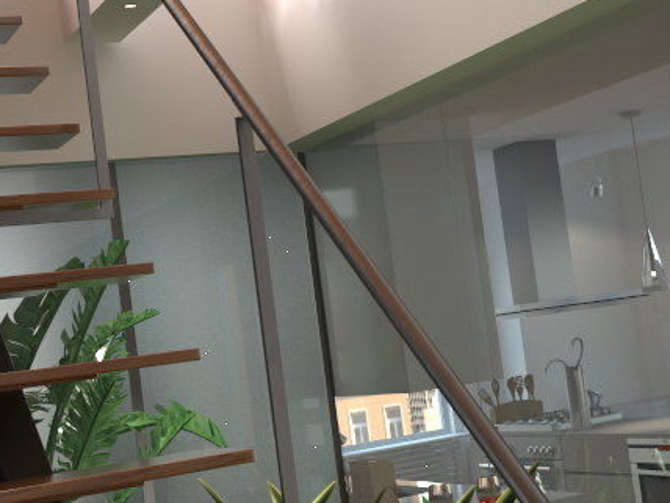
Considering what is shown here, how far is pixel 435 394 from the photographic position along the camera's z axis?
4.72m

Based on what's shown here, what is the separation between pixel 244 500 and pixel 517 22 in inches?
93.5

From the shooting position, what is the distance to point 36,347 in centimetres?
397

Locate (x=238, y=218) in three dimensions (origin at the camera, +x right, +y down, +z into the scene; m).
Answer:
(-0.37, -0.13, 5.45)

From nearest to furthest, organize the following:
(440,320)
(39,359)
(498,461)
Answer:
(498,461) → (440,320) → (39,359)

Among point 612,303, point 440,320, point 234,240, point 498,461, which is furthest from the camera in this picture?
point 234,240

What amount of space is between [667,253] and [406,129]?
145 cm

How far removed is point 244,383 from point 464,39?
1900 mm

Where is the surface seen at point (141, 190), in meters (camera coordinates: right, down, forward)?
(-0.72, -0.23, 5.31)

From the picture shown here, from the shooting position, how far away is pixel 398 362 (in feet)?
16.3

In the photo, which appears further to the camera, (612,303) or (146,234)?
(146,234)

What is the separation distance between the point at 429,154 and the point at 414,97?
0.64 ft

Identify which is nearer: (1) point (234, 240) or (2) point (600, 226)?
(2) point (600, 226)

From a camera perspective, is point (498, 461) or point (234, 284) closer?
point (498, 461)

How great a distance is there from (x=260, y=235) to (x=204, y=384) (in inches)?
130

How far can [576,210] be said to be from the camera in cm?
385

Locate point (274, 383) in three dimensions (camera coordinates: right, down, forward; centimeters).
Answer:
(-9, 19, 207)

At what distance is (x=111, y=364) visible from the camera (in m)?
2.29

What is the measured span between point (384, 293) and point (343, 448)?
383 cm

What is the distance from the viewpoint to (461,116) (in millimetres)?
4391

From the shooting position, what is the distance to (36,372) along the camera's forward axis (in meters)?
2.24

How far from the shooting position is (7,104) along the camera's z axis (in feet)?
16.6

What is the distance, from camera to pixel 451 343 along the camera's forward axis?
15.0 feet
